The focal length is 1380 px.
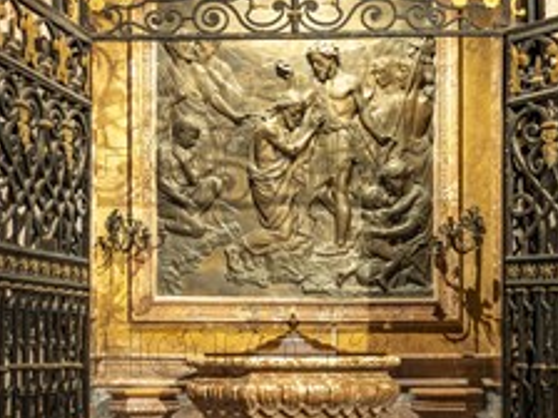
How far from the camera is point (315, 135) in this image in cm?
675

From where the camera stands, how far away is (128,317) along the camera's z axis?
6729mm

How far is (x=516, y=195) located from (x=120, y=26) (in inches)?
59.6

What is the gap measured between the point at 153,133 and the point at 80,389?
89.9 inches

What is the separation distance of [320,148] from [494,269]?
1035 millimetres

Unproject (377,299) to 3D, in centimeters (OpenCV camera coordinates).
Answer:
(48, 44, 670)

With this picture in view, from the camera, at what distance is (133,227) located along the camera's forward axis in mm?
6698

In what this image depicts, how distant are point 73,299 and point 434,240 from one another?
2.50 metres

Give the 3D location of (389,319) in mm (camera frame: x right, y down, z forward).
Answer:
(537, 537, 6686)

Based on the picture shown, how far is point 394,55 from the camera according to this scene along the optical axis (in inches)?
267

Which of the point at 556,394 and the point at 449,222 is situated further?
the point at 449,222

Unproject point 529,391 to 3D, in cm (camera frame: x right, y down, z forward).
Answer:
(84, 62, 464)

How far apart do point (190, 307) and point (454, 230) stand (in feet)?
4.36

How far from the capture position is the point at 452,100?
6775 mm

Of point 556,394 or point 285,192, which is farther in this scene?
point 285,192

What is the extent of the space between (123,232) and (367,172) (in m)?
1.22

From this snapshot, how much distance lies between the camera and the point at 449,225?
21.8 feet

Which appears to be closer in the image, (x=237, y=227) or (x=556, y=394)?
(x=556, y=394)

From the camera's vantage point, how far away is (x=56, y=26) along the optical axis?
454cm

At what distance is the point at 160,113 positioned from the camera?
6827 mm

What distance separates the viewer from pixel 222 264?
6.75 m
